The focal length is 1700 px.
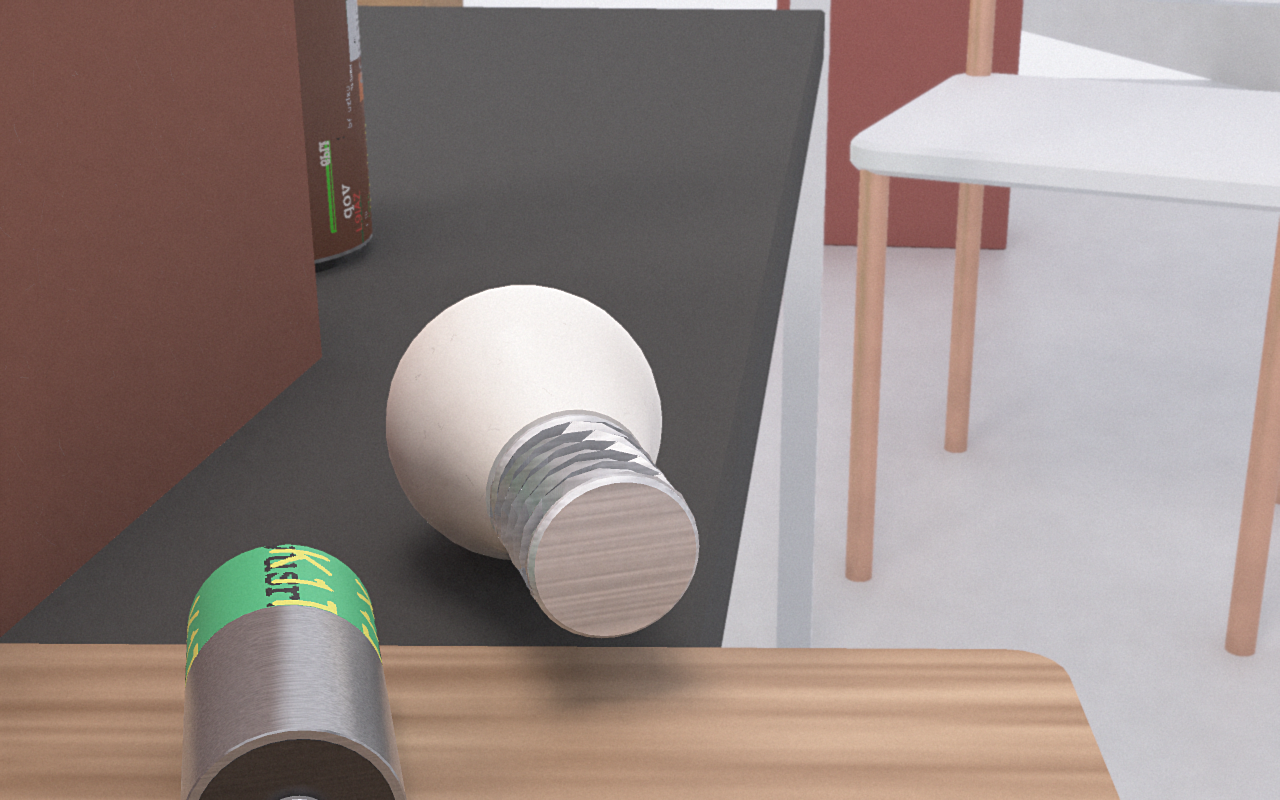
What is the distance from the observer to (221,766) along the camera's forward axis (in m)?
0.191

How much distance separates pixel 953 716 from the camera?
9.51 inches

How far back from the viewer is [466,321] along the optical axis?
0.273 metres

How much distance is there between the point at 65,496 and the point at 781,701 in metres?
0.127

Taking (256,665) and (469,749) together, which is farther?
(469,749)

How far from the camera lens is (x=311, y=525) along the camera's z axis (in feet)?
1.008

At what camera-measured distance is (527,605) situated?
27.8 cm

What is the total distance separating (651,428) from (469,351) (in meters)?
0.032

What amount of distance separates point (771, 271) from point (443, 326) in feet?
0.653

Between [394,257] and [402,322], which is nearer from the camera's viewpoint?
[402,322]

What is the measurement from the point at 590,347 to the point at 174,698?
83 mm

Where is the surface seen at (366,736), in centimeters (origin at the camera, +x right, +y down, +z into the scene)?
(-3.2, 3.9, 19.6)

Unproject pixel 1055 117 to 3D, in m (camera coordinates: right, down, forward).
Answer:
(0.416, -0.283, 1.698)

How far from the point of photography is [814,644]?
1.636m

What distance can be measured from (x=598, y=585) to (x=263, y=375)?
0.148 metres

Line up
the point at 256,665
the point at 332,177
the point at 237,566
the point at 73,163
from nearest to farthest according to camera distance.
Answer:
the point at 256,665, the point at 237,566, the point at 73,163, the point at 332,177

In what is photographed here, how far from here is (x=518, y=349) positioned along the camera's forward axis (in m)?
0.266

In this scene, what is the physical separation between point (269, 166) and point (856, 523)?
1.420 meters

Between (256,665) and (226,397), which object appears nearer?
(256,665)

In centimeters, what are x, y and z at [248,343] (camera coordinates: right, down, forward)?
(-8.2, -1.2, 35.4)

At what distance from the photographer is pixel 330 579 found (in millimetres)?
231

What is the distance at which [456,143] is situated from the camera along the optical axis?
2.003 feet

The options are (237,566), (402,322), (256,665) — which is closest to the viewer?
(256,665)
